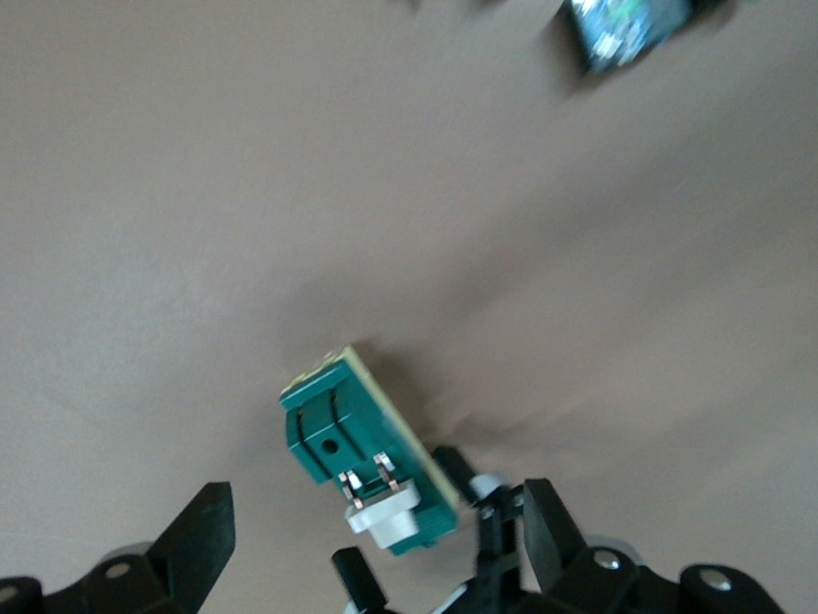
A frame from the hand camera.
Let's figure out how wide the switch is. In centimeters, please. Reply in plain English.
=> Close to 5.3 cm.
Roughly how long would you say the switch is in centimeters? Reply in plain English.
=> 12.2 cm or so.
